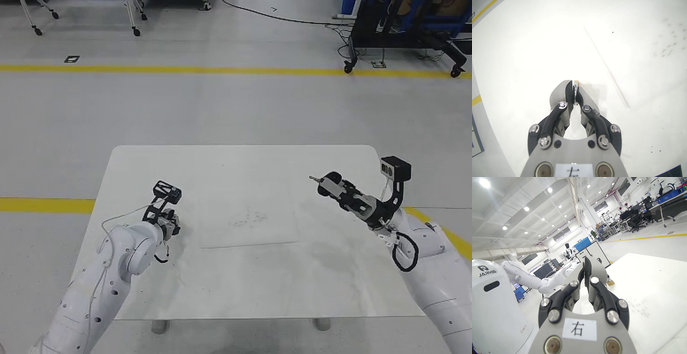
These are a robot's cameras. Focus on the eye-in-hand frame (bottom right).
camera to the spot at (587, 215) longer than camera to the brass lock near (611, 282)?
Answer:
Yep
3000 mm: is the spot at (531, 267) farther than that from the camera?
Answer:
Yep
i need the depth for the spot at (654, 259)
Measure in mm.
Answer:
487 mm
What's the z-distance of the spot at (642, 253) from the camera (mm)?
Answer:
2026 mm
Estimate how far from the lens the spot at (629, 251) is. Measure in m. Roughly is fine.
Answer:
2.59 m
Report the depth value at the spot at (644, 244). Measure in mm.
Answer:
2337 mm
